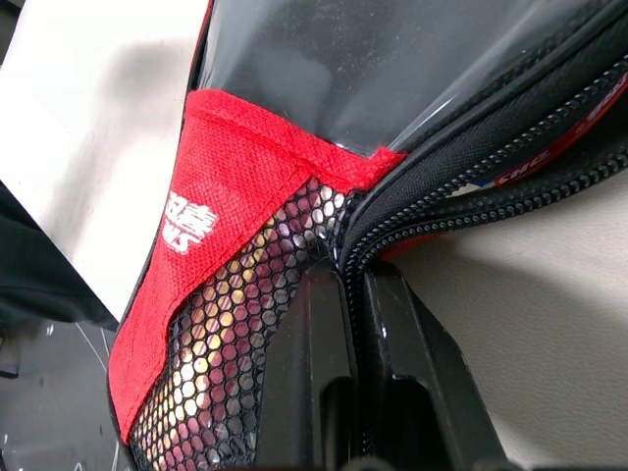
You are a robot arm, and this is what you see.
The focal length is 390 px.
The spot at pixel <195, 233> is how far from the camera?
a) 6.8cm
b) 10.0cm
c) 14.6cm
b) 10.0cm
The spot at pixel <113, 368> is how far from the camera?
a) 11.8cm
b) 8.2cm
a) 11.8cm
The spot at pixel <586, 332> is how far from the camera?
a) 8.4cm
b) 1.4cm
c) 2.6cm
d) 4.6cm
a) 8.4cm
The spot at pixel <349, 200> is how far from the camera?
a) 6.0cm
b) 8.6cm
b) 8.6cm
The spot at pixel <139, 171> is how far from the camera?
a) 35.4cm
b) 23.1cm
b) 23.1cm
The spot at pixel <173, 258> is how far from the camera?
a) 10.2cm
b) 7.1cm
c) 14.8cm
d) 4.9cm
a) 10.2cm
